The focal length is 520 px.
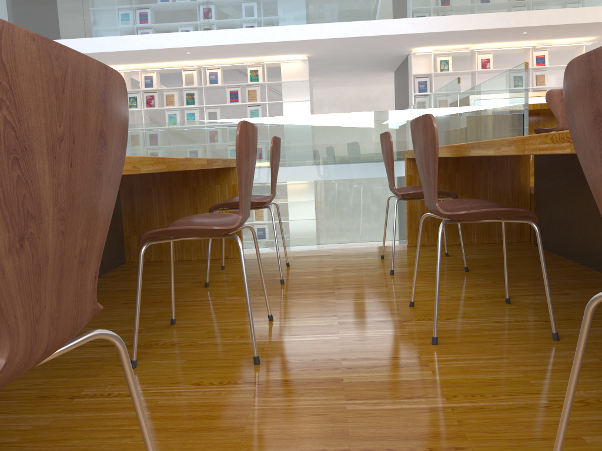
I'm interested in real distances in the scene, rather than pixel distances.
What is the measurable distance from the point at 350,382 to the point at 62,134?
40.7 inches

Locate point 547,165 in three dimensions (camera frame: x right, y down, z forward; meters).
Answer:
(1.36, -0.33, 2.88)

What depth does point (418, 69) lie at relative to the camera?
908cm

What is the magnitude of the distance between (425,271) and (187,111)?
7313 mm

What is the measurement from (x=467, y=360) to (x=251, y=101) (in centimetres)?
800

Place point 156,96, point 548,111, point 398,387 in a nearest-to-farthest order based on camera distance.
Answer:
point 398,387 → point 548,111 → point 156,96

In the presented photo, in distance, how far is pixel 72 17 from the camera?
784 cm

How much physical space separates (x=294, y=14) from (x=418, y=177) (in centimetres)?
535

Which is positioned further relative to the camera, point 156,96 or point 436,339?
point 156,96

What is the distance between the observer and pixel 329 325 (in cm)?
181

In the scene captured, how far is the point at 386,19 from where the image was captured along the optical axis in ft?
25.2

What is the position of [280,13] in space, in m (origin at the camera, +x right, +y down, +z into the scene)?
(-0.31, -3.14, 7.72)

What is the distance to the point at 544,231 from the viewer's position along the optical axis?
9.74 feet

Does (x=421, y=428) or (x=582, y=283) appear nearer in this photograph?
(x=421, y=428)

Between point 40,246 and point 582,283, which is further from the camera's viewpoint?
point 582,283

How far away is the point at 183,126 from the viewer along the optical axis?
314 inches

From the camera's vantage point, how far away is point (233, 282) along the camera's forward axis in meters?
2.54

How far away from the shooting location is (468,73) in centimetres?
896

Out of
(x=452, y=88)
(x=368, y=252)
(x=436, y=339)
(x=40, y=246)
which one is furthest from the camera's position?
(x=452, y=88)

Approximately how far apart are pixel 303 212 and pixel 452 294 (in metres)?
1.37

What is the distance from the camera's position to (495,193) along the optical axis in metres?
3.23

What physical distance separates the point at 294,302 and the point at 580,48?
8.80 m

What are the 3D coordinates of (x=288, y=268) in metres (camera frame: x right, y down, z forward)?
(-0.07, 0.23, 2.81)
